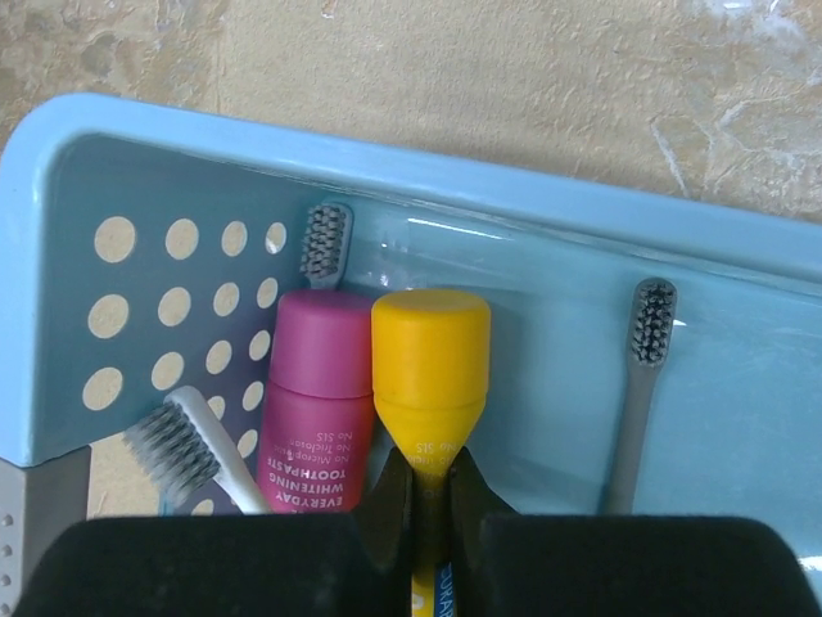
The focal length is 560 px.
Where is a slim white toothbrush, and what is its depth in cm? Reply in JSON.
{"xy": [181, 444], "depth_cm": 12.4}
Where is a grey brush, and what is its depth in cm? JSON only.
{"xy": [654, 295], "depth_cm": 13.6}
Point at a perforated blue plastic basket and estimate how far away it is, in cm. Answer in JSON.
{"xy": [812, 429], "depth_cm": 13.3}
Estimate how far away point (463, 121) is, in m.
0.149
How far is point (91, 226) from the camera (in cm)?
9.5
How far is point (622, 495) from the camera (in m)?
0.148
